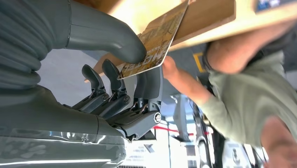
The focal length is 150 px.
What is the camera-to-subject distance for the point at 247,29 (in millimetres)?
454

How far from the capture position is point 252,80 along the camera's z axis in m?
0.712

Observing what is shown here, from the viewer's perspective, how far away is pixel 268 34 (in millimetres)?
457
